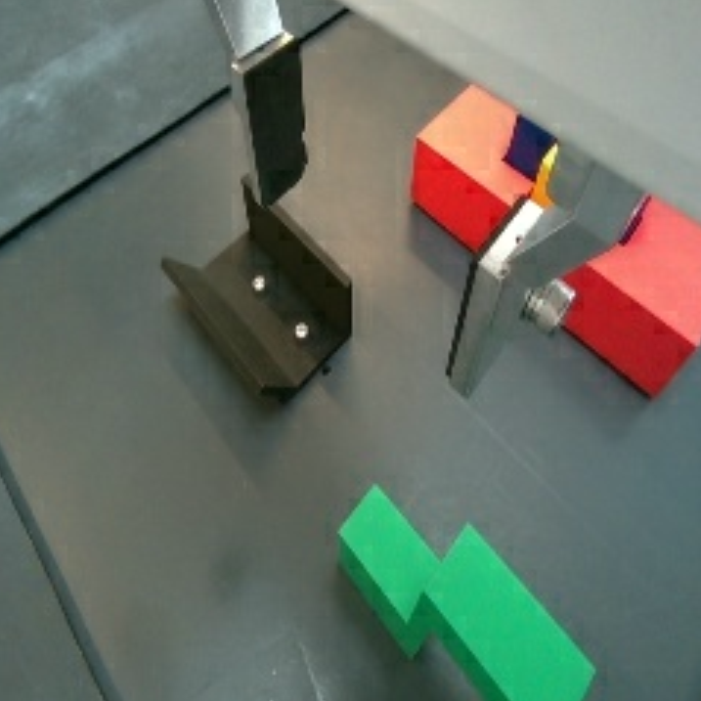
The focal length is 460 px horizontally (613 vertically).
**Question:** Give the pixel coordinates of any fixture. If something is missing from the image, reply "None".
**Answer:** (x=262, y=306)

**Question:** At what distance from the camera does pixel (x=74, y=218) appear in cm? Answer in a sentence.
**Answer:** I'd estimate 41.0 cm.

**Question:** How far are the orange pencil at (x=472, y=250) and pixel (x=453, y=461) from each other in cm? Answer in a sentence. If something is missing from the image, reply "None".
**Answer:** None

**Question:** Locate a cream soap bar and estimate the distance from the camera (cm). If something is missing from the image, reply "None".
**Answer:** None

